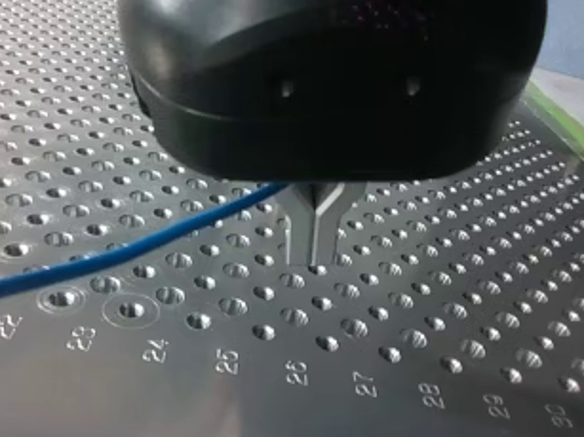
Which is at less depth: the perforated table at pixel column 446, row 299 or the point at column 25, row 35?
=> Looks like the perforated table at pixel column 446, row 299.
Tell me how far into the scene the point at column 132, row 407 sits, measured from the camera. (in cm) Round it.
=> Maybe 14 cm.
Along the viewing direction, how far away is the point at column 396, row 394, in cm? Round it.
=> Its depth is about 17 cm.
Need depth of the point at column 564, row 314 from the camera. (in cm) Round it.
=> The point at column 564, row 314 sits about 23 cm away.
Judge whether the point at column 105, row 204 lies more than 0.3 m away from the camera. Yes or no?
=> no
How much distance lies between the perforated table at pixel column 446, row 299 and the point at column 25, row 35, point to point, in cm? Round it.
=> I get 32 cm.
